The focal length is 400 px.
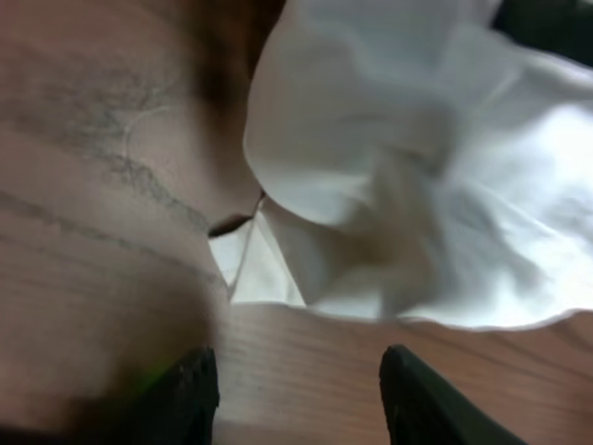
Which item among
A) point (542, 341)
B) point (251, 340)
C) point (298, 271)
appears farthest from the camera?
point (542, 341)

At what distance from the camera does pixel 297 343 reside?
187 mm

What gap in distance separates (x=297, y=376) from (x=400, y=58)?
0.149m

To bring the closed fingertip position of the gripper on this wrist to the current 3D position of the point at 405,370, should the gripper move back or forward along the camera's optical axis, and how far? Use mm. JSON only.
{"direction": "back", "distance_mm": 18}

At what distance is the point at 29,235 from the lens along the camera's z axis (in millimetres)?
148

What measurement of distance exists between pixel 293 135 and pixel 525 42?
8.7cm

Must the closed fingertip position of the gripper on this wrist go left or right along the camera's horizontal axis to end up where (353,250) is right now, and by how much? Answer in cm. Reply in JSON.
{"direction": "right", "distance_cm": 2.3}

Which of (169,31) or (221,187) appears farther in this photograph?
(221,187)

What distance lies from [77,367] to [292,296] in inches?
3.97

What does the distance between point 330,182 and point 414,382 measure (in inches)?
3.41

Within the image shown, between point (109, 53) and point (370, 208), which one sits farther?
point (370, 208)

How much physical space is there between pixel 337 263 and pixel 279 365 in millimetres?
67

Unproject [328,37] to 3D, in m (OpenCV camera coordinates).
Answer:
(0.010, -0.060, 0.130)

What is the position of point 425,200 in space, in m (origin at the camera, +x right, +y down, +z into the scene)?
(0.048, -0.008, 0.149)

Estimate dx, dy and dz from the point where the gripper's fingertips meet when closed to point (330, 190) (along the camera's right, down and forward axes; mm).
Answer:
(12, -45, 52)

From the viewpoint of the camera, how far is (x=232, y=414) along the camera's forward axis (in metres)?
0.203

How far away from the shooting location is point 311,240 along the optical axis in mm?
159

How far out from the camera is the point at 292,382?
7.80 inches

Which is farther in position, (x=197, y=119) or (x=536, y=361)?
(x=536, y=361)

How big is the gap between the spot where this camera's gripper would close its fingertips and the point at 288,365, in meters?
0.104

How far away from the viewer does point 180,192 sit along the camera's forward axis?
0.149m

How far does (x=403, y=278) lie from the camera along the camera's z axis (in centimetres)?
15.2

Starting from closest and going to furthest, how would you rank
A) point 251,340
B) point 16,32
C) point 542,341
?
point 16,32 → point 251,340 → point 542,341

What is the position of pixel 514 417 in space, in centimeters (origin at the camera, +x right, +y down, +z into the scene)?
(12.8, 11.5, 23.2)

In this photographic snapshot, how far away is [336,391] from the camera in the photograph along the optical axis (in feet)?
0.671

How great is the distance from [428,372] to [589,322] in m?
0.184

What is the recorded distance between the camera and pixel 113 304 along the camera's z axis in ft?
0.544
